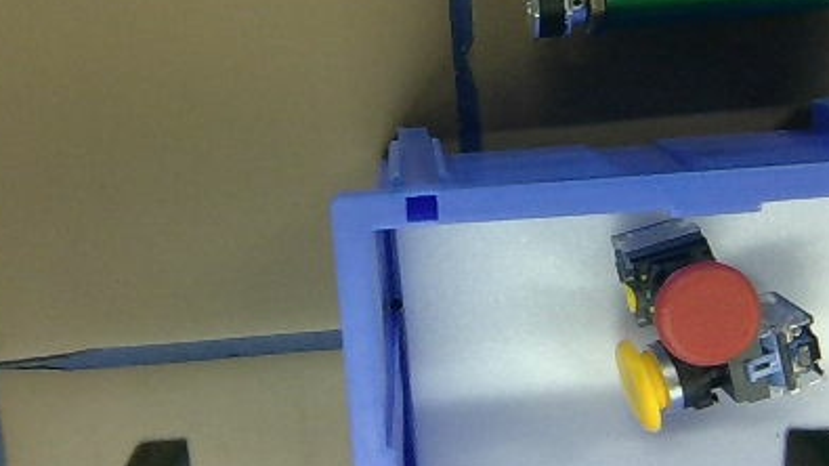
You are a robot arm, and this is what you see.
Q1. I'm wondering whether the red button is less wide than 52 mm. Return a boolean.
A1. True

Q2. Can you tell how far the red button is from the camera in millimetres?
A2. About 358 mm

